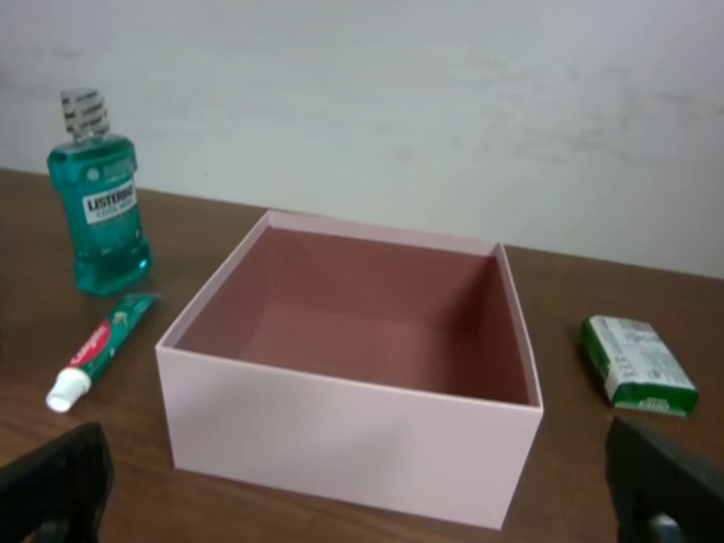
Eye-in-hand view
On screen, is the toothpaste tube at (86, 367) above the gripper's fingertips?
yes
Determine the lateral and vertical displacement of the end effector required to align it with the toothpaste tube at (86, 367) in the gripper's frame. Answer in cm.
left: 18 cm, down: 13 cm
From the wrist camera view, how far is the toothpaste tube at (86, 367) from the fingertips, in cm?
30 cm
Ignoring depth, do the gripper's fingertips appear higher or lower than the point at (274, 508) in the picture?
higher
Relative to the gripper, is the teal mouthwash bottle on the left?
yes
